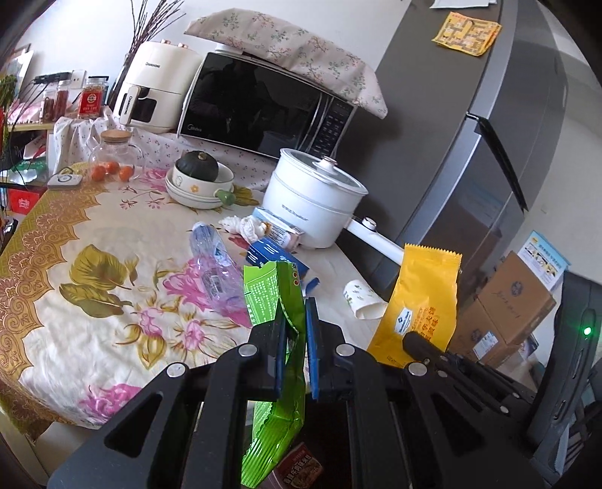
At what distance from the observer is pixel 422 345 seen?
149 mm

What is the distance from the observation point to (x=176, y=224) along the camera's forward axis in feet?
1.376

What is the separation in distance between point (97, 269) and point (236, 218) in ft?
0.963

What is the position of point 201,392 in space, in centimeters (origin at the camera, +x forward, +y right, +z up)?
(6.2, -3.2, -4.8)

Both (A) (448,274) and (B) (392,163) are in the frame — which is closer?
(A) (448,274)

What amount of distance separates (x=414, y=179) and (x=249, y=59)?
1.824 feet

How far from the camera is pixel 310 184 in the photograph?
460 millimetres

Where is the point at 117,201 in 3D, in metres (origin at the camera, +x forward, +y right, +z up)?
(0.383, -0.387, 0.103)

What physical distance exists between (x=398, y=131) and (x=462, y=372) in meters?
0.738

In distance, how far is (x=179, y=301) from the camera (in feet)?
0.947

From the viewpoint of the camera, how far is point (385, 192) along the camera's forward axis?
681 mm

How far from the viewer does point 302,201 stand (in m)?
0.482

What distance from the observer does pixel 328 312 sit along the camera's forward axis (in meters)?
0.399

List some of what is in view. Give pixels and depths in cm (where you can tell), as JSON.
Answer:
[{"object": "air fryer", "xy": [151, 87], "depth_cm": 44.5}, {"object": "squash", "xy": [200, 177], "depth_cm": 45.9}, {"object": "floral-cloth table", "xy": [76, 245]}, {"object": "microwave", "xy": [264, 106], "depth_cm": 53.2}, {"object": "blue box", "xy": [271, 256]}, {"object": "white electric pot", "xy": [316, 204], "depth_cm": 47.9}]

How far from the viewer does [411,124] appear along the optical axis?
1.948ft

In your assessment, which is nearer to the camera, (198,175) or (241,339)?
(241,339)

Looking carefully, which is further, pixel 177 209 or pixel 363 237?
pixel 363 237

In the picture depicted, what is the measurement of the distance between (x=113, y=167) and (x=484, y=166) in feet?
3.228
